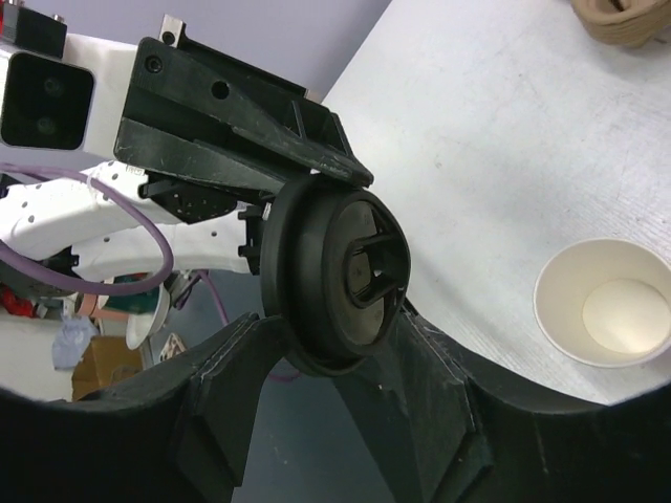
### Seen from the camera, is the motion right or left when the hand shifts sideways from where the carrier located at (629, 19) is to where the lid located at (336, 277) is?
Left.

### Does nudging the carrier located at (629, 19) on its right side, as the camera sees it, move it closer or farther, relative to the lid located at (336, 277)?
Closer.

